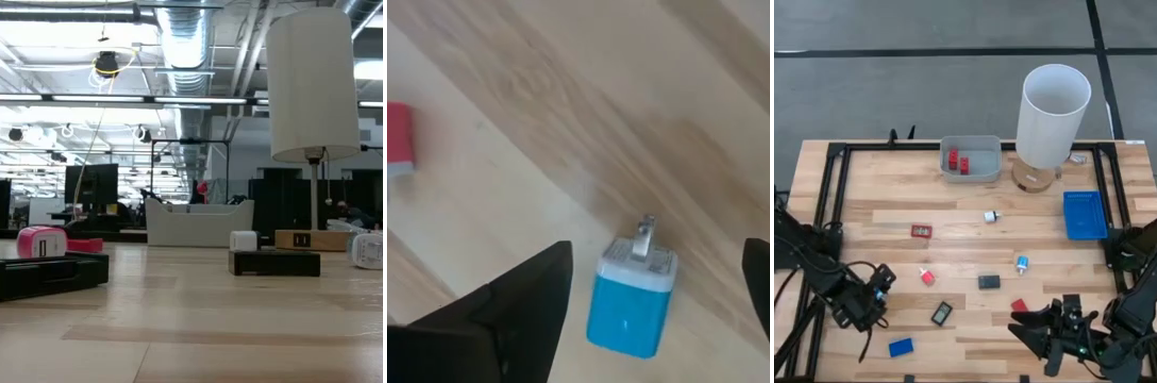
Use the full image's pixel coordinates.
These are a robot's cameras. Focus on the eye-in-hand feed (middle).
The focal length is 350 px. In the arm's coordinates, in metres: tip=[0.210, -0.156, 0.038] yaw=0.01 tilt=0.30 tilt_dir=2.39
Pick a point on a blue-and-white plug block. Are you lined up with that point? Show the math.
Blue-and-white plug block: pixel (631, 298)
Going straight down, the gripper lands at: (680, 214)
Offset right in the image ≈ -0.018 m
Offset up in the image ≈ -0.033 m
Image right, in the arm's axes = (cos(yaw), sin(yaw)) = (cos(0.01), sin(0.01)) = (1.000, 0.010)
Image up, in the arm's axes = (-sin(yaw), cos(yaw)) = (-0.010, 1.000)
Move = offset right * image right + offset up * image up = -0.018 * (1.000, 0.010) + (-0.033) * (-0.010, 1.000) = (-0.018, -0.033) m
Goal = tip + move = (0.210, -0.156) + (-0.018, -0.033) = (0.192, -0.189) m
Distance to move = sqrt((-0.018)^2 + (-0.033)^2) = 0.038 m
Lined up (within 0.02 m)? 0.038 >= 0.02, so no
